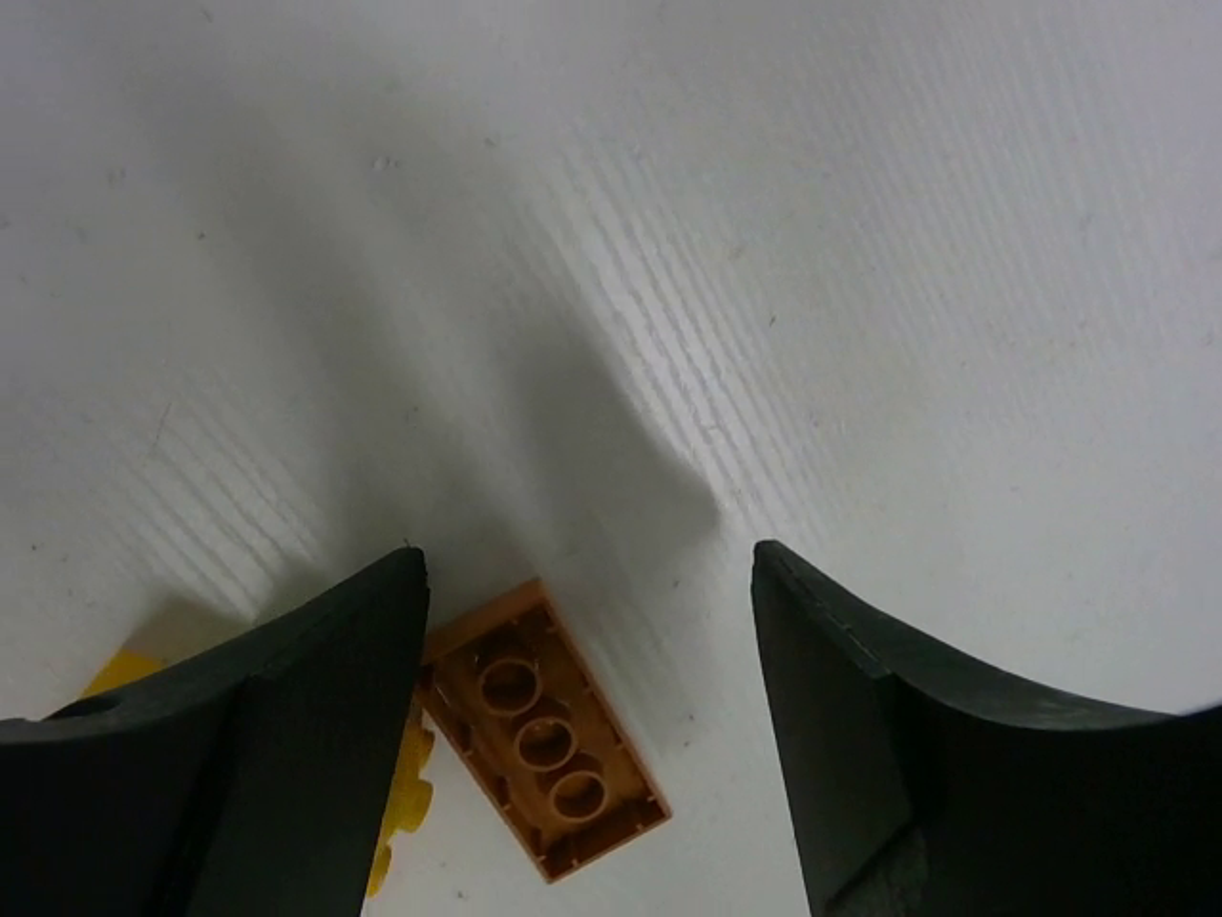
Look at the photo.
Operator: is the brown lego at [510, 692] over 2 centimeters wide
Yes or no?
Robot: Yes
